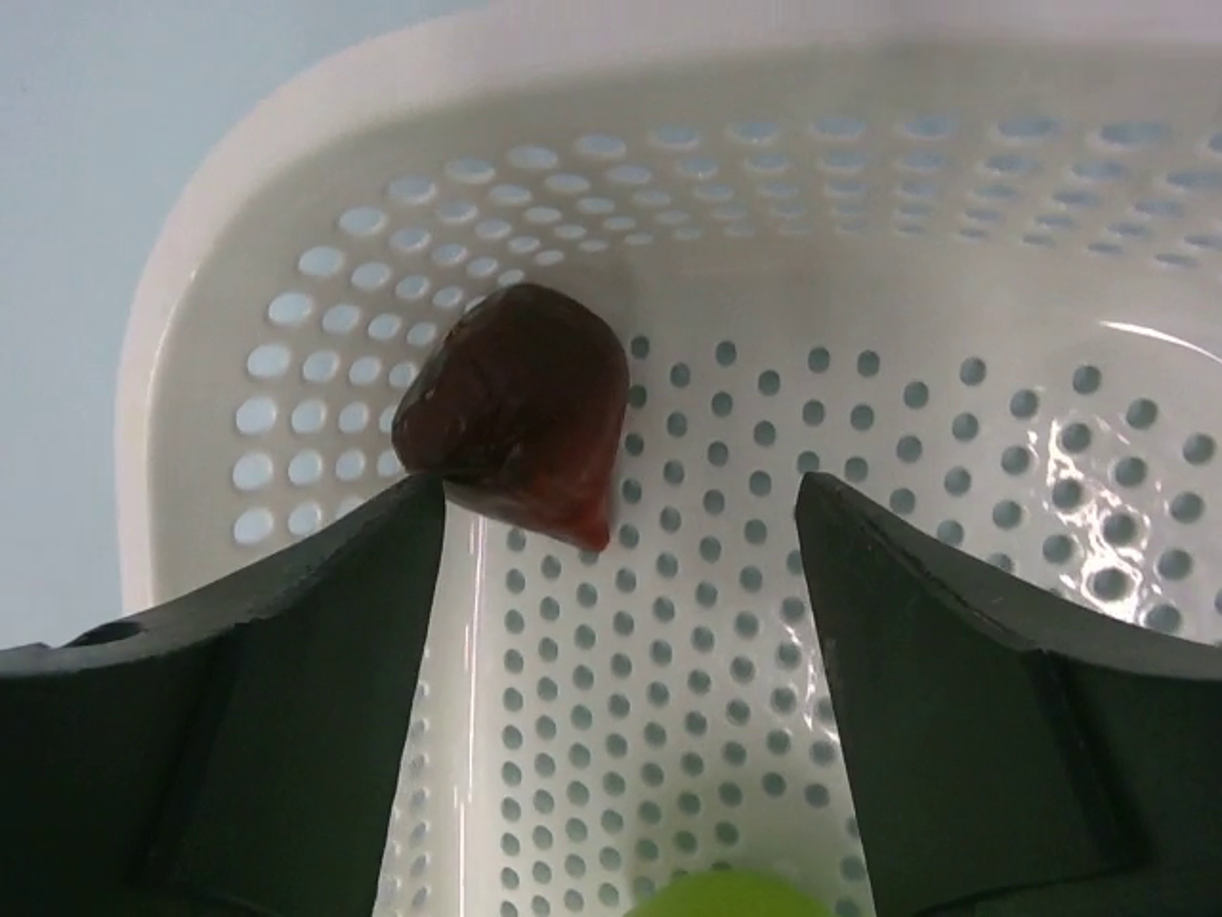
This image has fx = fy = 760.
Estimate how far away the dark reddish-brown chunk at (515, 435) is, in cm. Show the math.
Actual span: about 5.1 cm
Opposite edges: (488, 517), (564, 294)
Apparent span = sqrt((564 - 488)^2 + (517 - 294)^2) = 236 px
Depth = focal length * actual span / apparent span = 760 * 5.1 / 236 = 16.4 cm
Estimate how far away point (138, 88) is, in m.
0.27
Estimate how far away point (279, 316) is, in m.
0.15
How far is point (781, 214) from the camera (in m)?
0.15
